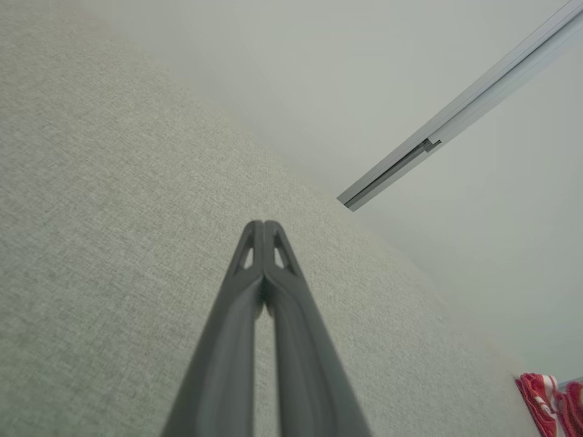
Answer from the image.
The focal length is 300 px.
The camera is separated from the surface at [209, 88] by 26 in.
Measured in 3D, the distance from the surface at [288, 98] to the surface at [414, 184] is 14 in.
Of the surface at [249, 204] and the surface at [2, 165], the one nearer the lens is the surface at [2, 165].
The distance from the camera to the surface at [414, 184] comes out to 29 in.
